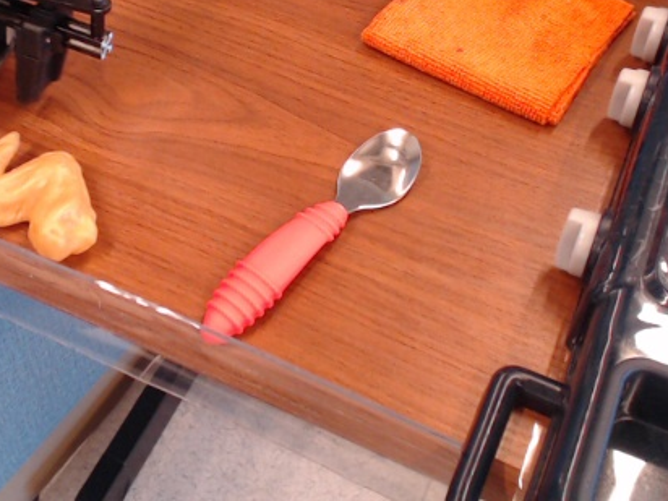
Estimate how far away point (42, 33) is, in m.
0.440
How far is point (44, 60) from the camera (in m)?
0.451
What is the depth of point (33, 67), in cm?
45.4
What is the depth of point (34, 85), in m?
0.462
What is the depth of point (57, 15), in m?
0.447
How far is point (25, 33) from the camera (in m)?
0.443
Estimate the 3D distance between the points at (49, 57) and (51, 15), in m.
0.021
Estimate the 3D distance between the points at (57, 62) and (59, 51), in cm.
0.7
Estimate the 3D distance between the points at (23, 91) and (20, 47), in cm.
2.8
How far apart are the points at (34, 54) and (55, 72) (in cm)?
3.7
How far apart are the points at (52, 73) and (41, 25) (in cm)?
4.7
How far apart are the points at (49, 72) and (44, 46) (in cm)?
3.6
